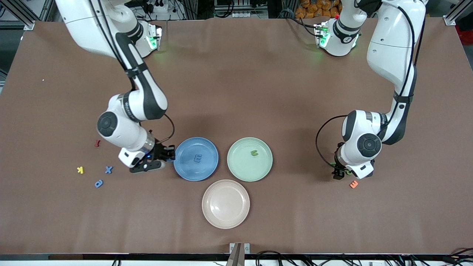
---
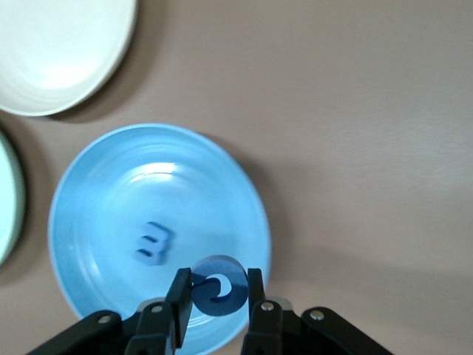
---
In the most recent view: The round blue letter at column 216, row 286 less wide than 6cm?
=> Yes.
